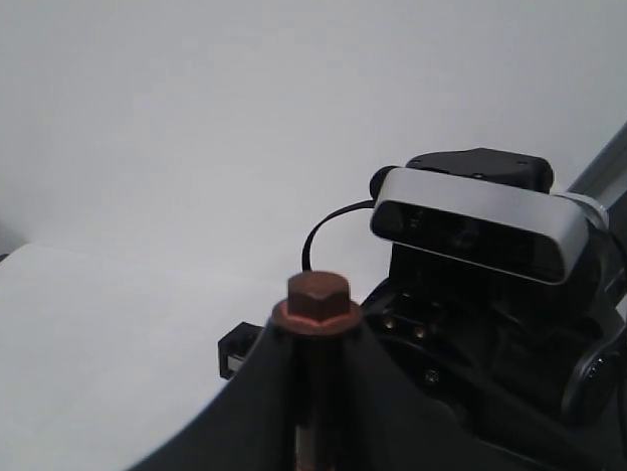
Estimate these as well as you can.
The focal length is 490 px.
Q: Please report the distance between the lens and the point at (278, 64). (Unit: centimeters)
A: 61.7 centimeters
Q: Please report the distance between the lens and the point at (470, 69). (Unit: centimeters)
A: 56.6 centimeters
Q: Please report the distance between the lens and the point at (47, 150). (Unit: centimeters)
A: 74.1 centimeters
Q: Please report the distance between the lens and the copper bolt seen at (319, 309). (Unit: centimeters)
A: 9.5 centimeters
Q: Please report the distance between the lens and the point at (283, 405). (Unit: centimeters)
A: 8.3 centimeters
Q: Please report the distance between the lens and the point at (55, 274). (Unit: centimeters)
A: 71.5 centimeters
